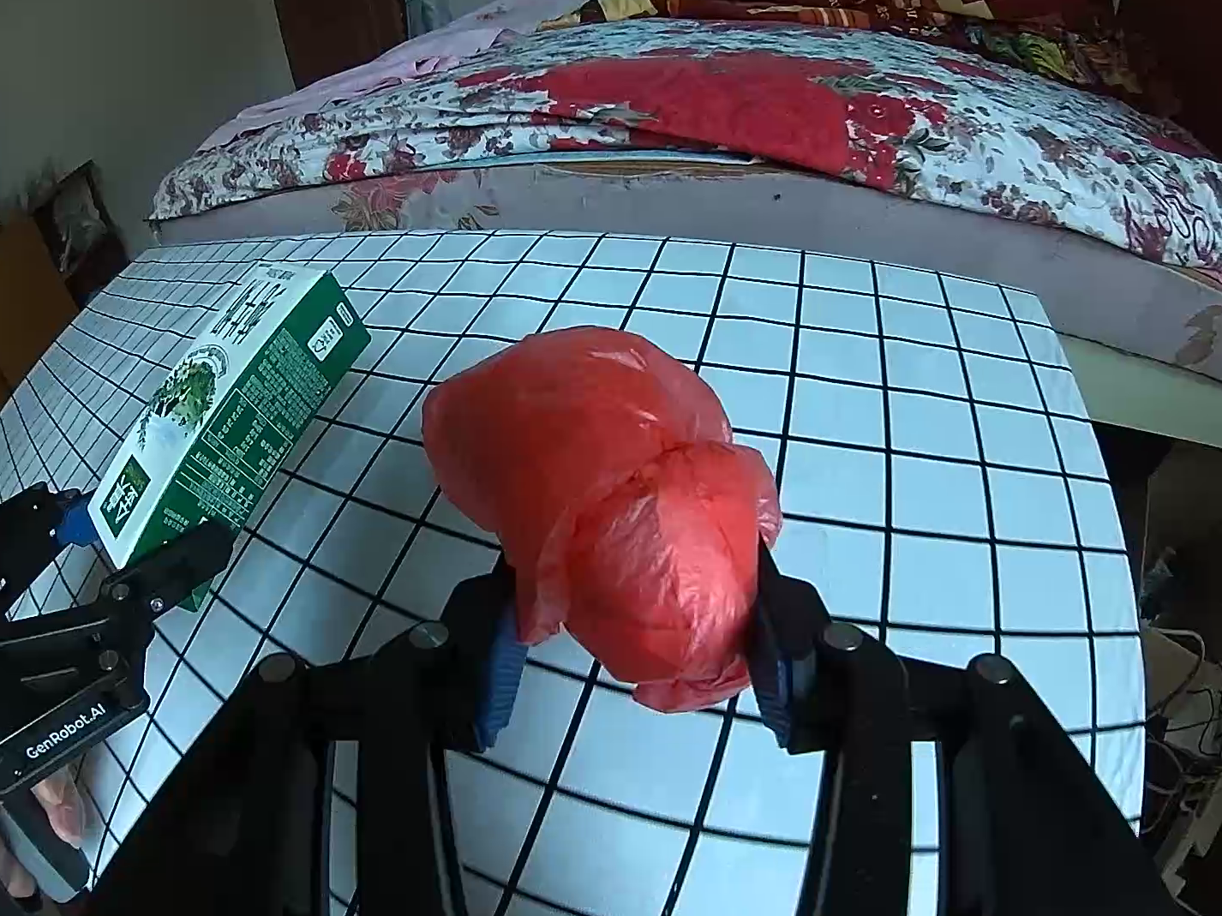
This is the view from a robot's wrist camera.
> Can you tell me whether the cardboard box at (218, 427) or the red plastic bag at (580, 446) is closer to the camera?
red plastic bag
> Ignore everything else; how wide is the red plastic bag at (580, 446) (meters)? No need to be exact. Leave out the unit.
0.06
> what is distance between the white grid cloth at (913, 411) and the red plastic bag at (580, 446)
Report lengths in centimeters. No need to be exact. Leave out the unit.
17
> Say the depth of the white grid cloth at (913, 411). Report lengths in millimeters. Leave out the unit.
213
